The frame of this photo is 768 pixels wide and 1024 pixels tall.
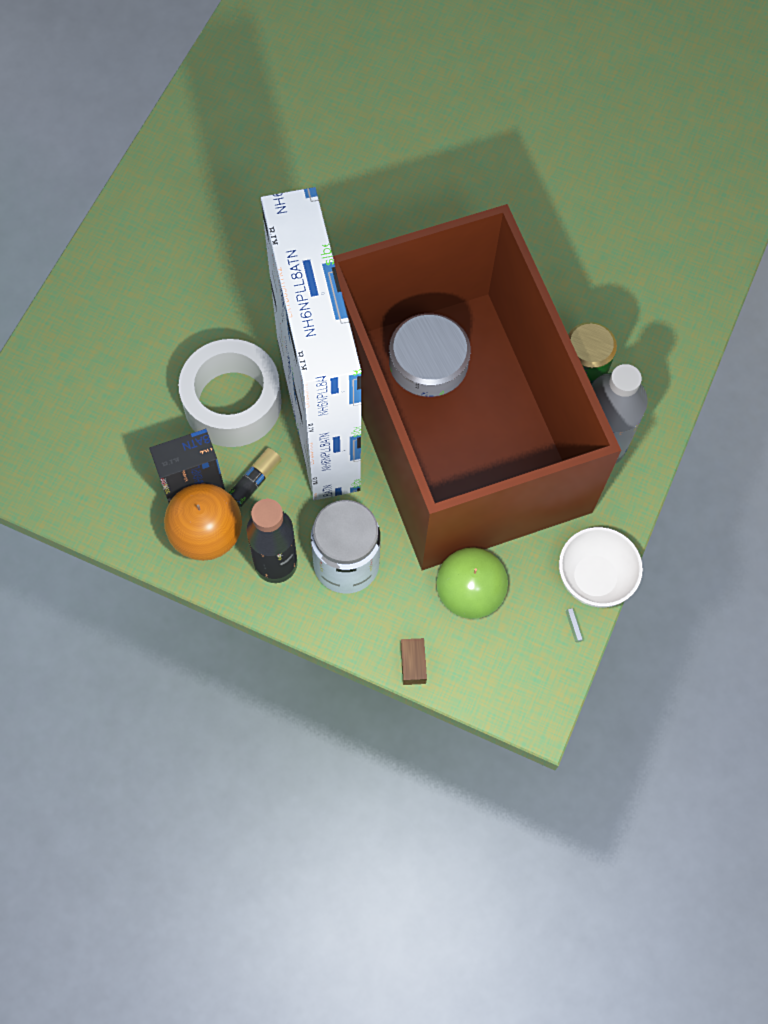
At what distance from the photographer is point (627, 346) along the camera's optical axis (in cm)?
152.4

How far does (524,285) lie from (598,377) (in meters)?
0.125

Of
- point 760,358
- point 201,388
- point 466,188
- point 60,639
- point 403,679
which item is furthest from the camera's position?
point 760,358

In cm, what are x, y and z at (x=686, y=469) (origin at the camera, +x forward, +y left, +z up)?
(240.6, -55.1, 7.7)

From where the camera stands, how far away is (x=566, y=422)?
1406 millimetres

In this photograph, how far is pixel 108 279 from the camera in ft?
5.062

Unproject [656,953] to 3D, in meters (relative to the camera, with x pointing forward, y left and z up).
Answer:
(2.103, -0.433, -0.702)

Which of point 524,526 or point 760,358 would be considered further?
point 760,358

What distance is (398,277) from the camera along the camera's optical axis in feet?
4.701

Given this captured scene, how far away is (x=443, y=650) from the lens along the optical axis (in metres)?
1.390

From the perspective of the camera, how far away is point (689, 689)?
2.259 meters

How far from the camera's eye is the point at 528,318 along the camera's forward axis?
55.86 inches

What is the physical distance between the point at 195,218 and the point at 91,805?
1053 millimetres

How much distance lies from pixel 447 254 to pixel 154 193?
394mm

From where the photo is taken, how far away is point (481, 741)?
7.282 feet

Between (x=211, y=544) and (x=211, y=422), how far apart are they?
144 millimetres

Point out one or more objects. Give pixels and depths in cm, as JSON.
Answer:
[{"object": "bowl", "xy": [600, 567], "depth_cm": 142.2}, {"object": "can", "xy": [429, 355], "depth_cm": 137.8}]

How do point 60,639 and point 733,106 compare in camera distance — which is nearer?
point 733,106
